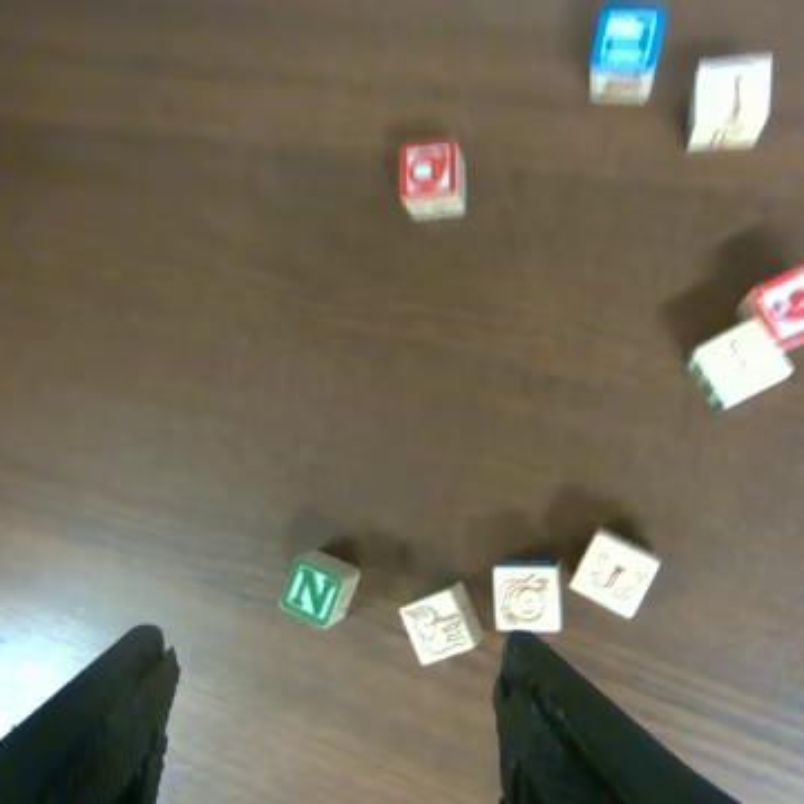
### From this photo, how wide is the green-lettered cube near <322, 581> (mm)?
36

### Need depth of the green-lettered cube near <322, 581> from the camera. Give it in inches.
15.1

